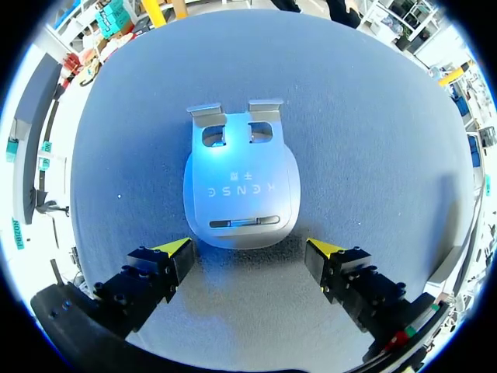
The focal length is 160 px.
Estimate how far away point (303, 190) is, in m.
0.114
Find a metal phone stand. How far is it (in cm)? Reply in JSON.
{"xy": [241, 186], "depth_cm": 9.5}
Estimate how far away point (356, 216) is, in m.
0.114
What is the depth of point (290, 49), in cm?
12.6
